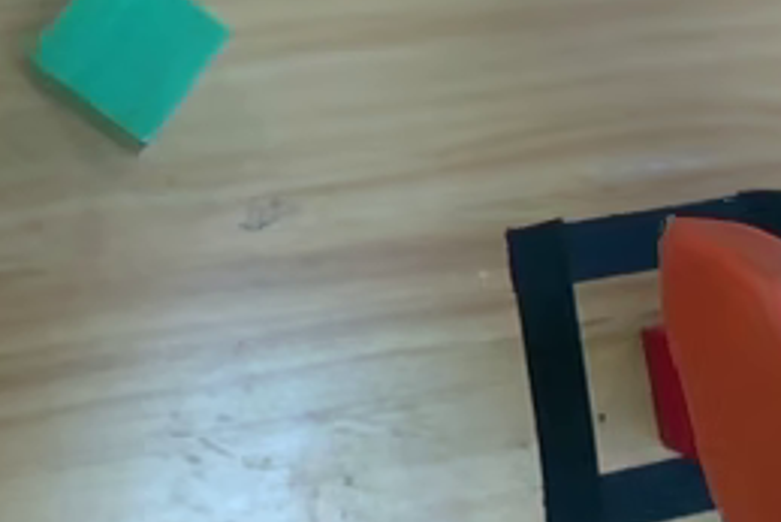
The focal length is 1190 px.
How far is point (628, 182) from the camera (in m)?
0.392
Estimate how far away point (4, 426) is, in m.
0.357
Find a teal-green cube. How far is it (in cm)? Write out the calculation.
Pixel: (131, 46)
Edge pixels: (72, 2), (189, 91)
Apparent span = √((189 − 72)² + (91 − 2)²) = 147 px
Physical span ≈ 4.0 cm
Depth = focal length × physical span ÷ apparent span = 1190 × 4.0 ÷ 147 = 32.4 cm
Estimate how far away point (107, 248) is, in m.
0.364
